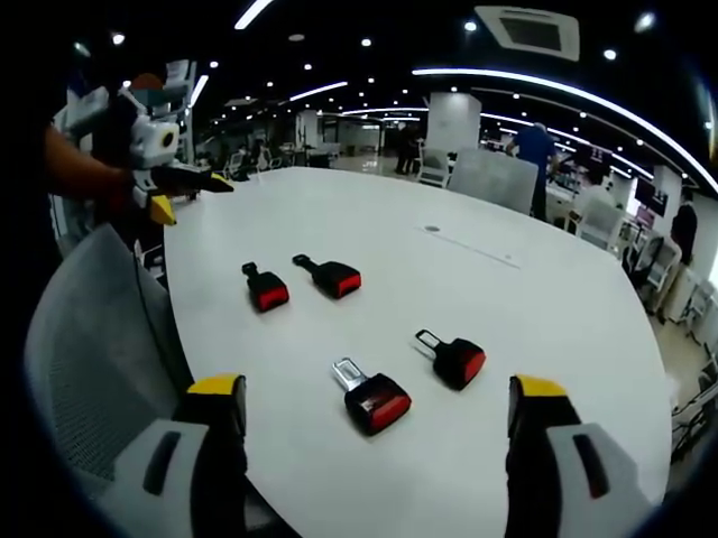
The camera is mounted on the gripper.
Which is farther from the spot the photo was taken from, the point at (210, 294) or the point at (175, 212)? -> the point at (175, 212)
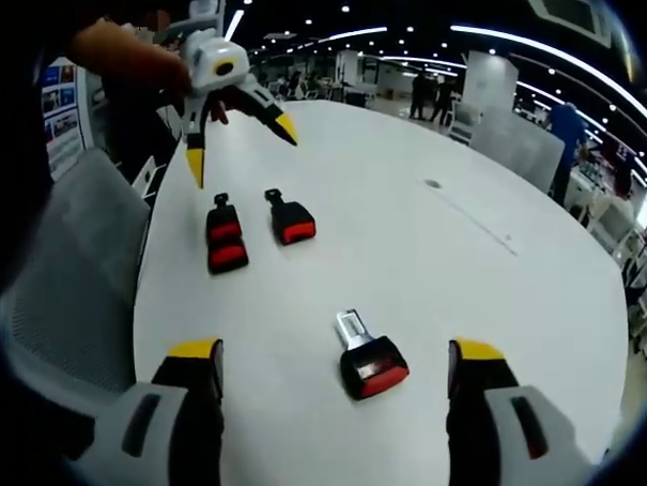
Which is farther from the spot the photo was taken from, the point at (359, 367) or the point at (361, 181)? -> the point at (361, 181)
